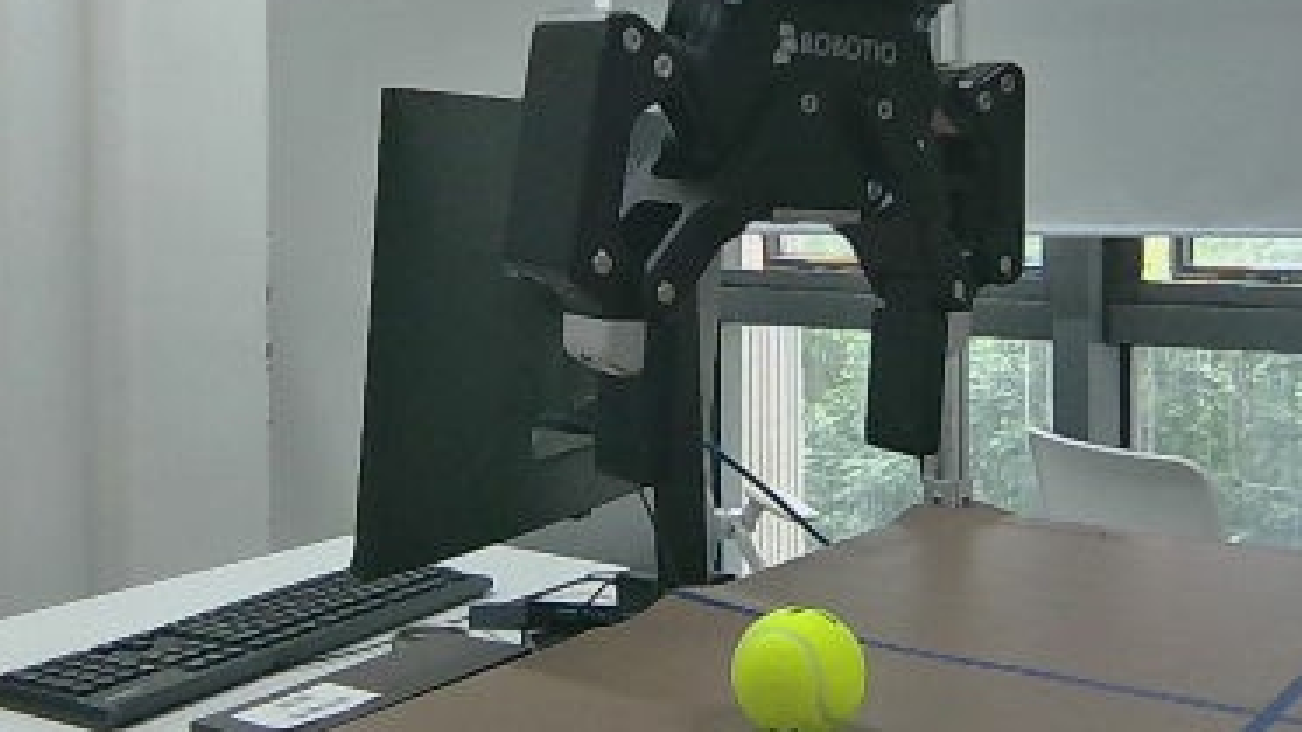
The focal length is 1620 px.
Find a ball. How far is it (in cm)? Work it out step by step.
Pixel: (796, 670)
Opposite edges: (733, 675), (866, 675)
Apparent span = 866 − 733 = 133 px
Real span ≈ 6.8 cm
Depth = focal length × real span / apparent span = 1620 × 6.8 / 133 = 82.8 cm
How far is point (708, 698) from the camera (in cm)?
90.1
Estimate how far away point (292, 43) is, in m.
2.399
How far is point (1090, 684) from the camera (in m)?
0.923
